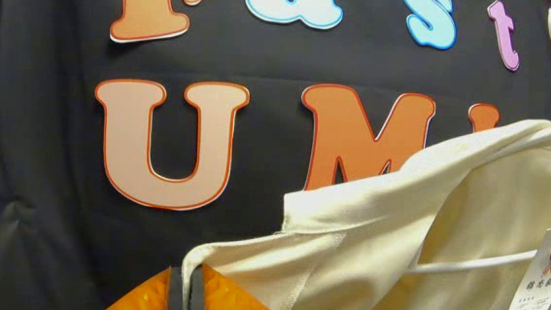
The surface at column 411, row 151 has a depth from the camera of 71.4 centimeters.
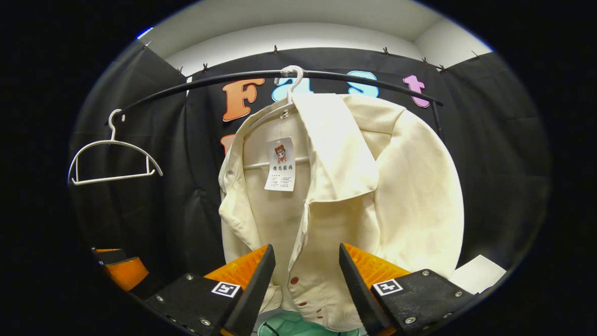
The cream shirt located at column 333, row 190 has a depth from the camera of 15.6 centimeters.
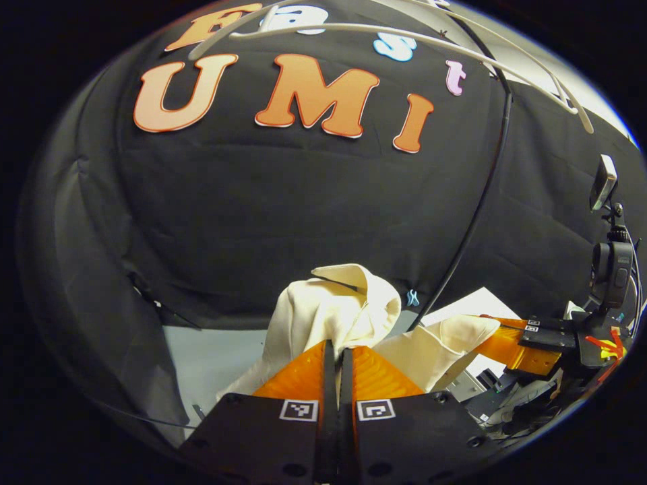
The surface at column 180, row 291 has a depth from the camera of 76.2 centimeters.
